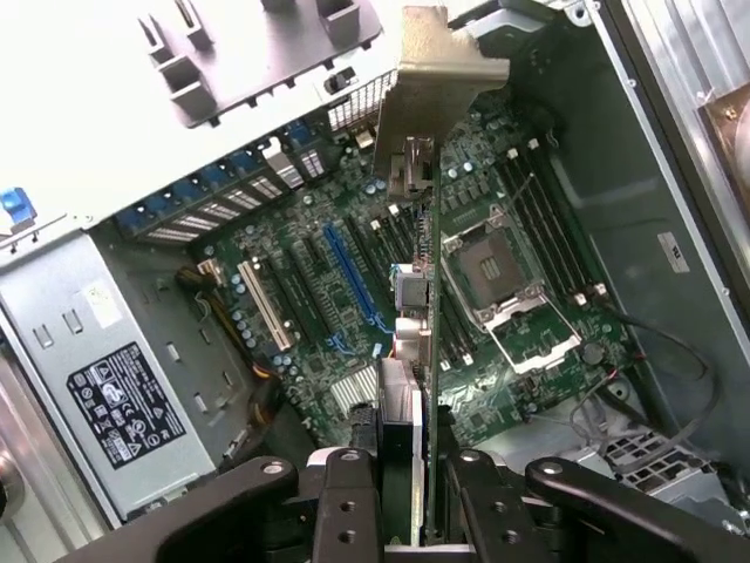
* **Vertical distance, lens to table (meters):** 0.44
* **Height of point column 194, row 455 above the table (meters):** 0.16
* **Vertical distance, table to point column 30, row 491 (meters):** 0.00
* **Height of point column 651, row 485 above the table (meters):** 0.08
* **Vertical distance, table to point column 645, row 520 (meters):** 0.36
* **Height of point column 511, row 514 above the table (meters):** 0.36
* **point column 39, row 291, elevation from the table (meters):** 0.16
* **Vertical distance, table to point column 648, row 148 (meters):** 0.16
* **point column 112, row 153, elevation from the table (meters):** 0.00
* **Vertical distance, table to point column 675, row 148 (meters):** 0.17
